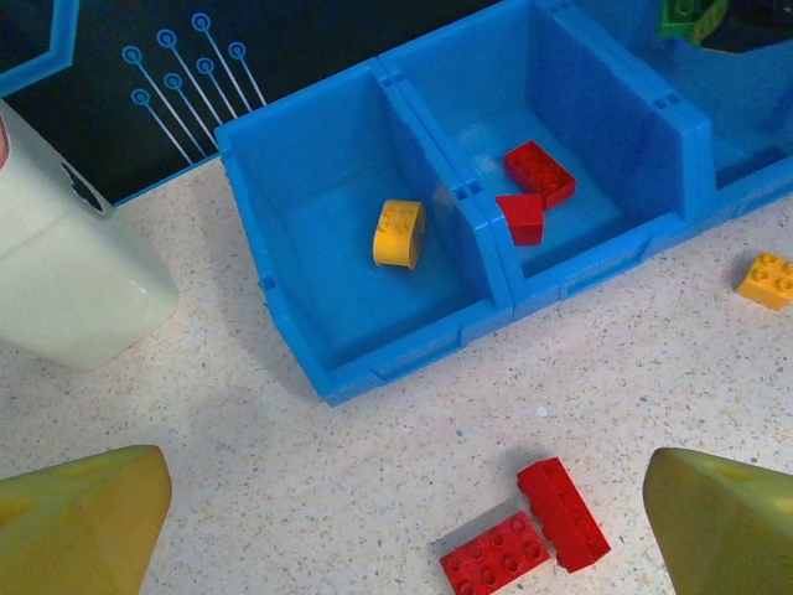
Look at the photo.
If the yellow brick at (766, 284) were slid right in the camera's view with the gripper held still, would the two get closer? No.
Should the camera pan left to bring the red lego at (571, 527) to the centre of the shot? No.
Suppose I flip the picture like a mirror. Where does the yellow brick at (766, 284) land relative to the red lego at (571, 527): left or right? Left.
